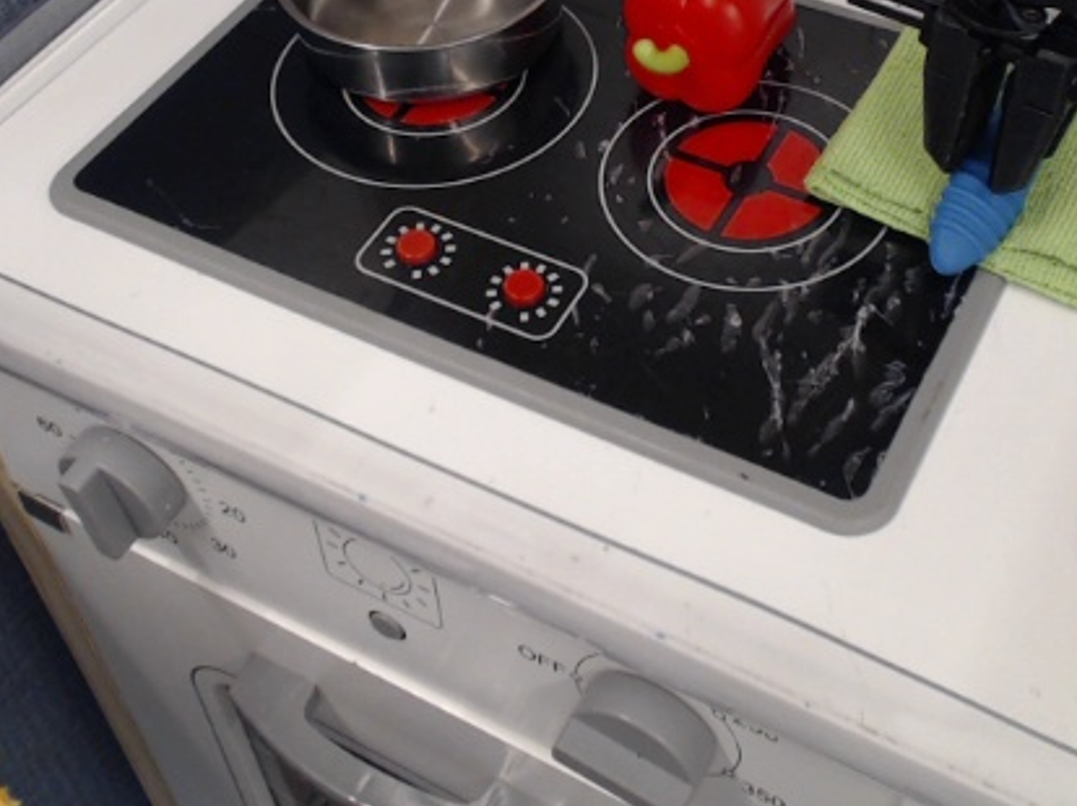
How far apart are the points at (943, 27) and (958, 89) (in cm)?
1.9
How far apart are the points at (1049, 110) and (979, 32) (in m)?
0.028
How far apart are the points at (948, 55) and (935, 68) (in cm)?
0.6
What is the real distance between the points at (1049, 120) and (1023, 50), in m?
0.021
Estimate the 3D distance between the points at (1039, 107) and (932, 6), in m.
0.041
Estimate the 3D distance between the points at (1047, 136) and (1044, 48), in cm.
2.4
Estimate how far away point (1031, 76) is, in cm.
42.1
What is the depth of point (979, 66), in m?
0.438
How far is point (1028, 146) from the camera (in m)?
0.434
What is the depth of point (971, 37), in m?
0.425
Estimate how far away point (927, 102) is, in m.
0.446
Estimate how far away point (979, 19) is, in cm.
43.2
